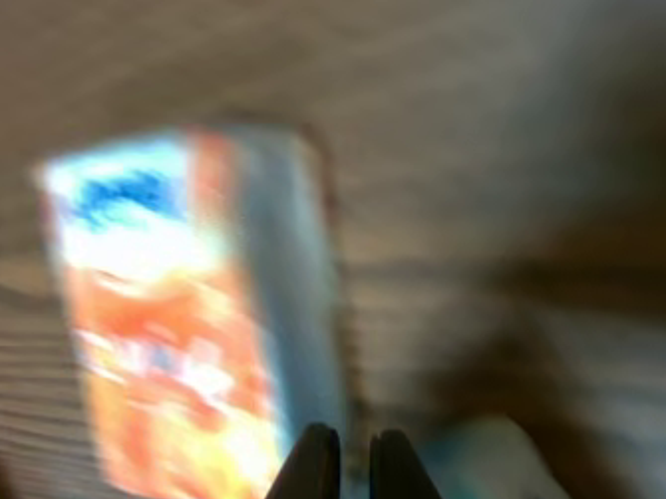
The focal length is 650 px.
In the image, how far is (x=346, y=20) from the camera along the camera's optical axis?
0.121 meters

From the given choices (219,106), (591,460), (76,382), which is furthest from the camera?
(76,382)

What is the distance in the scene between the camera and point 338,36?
122mm

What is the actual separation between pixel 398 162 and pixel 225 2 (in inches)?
1.96

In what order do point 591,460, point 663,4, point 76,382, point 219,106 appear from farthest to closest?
1. point 76,382
2. point 219,106
3. point 591,460
4. point 663,4

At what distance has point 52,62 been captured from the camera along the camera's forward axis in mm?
160

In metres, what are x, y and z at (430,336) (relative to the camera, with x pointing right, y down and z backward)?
(0.019, 0.017, -0.127)

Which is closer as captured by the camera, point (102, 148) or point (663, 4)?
point (663, 4)

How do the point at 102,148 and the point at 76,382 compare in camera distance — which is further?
the point at 76,382

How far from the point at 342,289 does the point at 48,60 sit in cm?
9.4

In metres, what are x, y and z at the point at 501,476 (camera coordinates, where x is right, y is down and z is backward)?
(0.030, 0.040, -0.115)

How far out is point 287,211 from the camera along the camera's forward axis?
0.122 m

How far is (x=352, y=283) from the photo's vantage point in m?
0.133

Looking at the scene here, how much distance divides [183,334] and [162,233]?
0.019 metres

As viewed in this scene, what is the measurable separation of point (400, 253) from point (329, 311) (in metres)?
0.020

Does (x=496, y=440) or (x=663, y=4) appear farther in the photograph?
(x=496, y=440)

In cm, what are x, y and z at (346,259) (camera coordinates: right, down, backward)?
(0.3, 0.2, -13.2)

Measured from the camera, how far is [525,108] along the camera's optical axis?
0.357ft

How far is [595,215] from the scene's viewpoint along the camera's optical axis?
0.107 metres

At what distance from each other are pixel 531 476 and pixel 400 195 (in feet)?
0.188

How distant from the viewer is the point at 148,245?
0.119 metres

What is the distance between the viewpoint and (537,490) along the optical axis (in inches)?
4.57

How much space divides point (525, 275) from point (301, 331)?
43 mm
